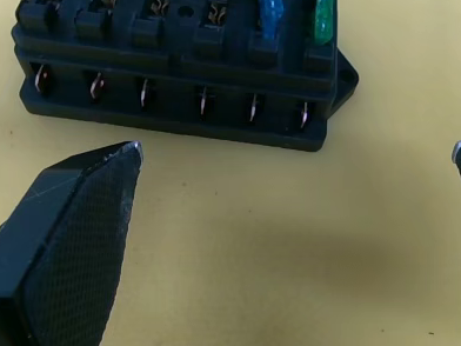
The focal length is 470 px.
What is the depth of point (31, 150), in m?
0.134
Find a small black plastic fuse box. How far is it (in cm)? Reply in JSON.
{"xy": [181, 62], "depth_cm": 12.3}
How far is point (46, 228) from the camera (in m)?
0.063
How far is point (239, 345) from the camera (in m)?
0.111
